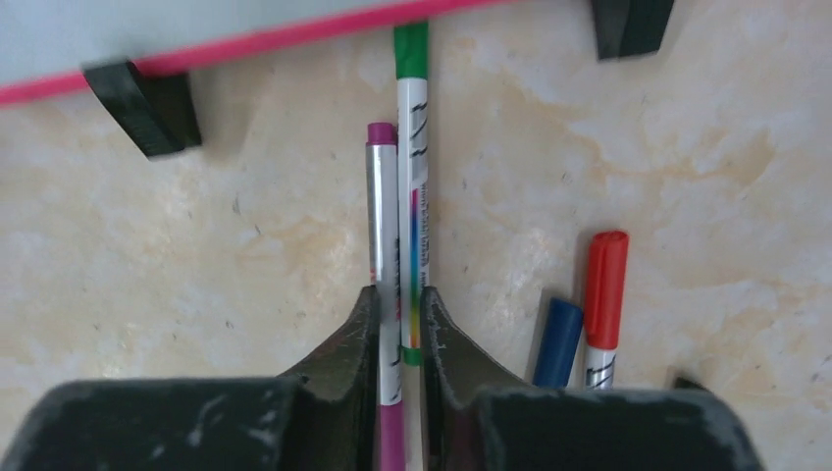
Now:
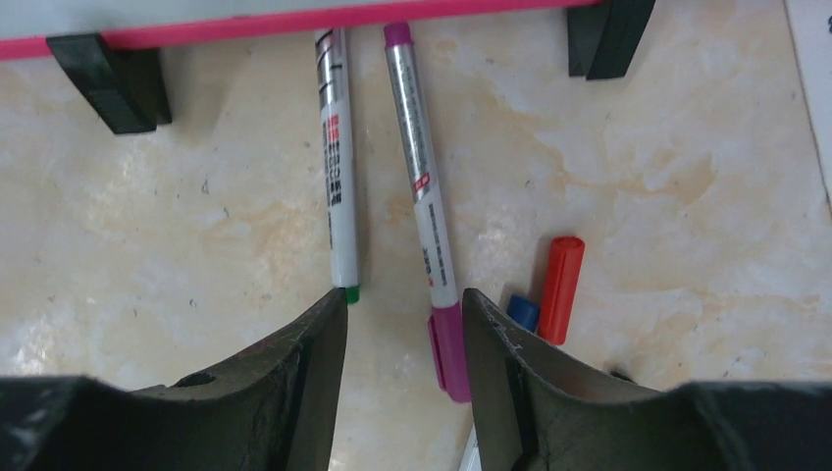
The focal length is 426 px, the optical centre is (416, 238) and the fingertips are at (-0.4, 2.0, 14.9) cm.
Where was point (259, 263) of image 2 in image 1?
[292, 279]
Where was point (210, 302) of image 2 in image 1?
[245, 323]
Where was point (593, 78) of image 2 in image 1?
[624, 55]
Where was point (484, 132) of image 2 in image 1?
[512, 128]
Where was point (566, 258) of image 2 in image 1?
[607, 255]
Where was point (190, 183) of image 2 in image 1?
[222, 203]
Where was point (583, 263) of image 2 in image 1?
[629, 259]
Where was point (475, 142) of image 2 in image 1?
[504, 140]
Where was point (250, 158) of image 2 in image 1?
[278, 174]
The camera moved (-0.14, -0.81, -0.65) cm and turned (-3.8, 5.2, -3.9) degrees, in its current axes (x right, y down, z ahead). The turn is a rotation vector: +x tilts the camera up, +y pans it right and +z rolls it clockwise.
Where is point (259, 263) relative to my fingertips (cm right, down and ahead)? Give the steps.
In image 1: (292, 279)
Lens distortion: small
Corrected for the turn = (292, 279) rotated by (3.8, -5.2, 3.9) degrees = (248, 241)
Parallax in y = 241 − 263 = -22 px
Pixels from centre = 241 − 238 = 3 px
Depth = (focal length × move down − pixels from centre × move ahead) ÷ parallax = (426 × (-0.81) − 3 × (-0.65)) ÷ (-22) = (-345.06 − (-1.95)) ÷ (-22) = -343.11 ÷ (-22) = 15.6 cm
Right of the camera = (x − centre x) × depth ÷ focal length = (259 − 416) × 15.6 ÷ 426 = -5.7 cm
Down from the camera = (y − centre y) × depth ÷ focal length = (263 − 238) × 15.6 ÷ 426 = 0.9 cm
Offset = (right, down, depth) − fingertips = (-5.7, 0.9, 15.6) − (-0.4, 2.0, 14.9) = (-5.3, -1.1, 0.7) cm
Between the fingers? no
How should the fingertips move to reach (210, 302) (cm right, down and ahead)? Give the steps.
In image 1: (245, 323)
Lens distortion: small
Corrected for the turn = (245, 323) rotated by (3.8, -5.2, 3.9) degrees = (196, 283)
Parallax in y = 283 − 302 = -19 px
Pixels from centre = 283 − 238 = 45 px
Depth = (focal length × move down − pixels from centre × move ahead) ÷ parallax = (426 × (-0.81) − 45 × (-0.65)) ÷ (-19) = (-345.06 − (-29.25)) ÷ (-19) = -315.81 ÷ (-19) = 16.6 cm
Right of the camera = (x − centre x) × depth ÷ focal length = (210 − 416) × 16.6 ÷ 426 = -8.0 cm
Down from the camera = (y − centre y) × depth ÷ focal length = (302 − 238) × 16.6 ÷ 426 = 2.5 cm
Offset = (right, down, depth) − fingertips = (-8.0, 2.5, 16.6) − (-0.4, 2.0, 14.9) = (-7.6, 0.5, 1.7) cm
Between the fingers? no
